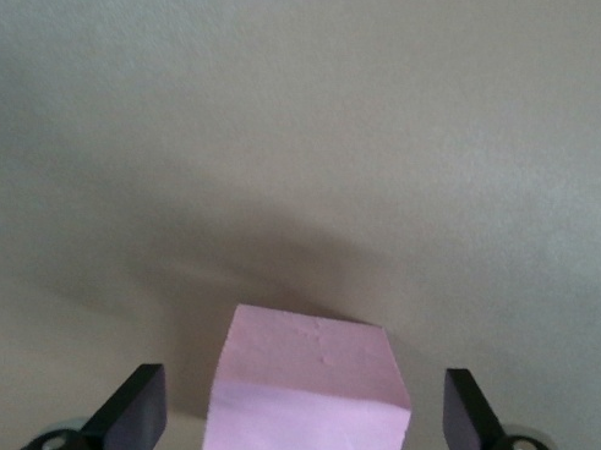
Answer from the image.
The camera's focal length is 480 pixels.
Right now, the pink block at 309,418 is 0.6in from the gripper tips.
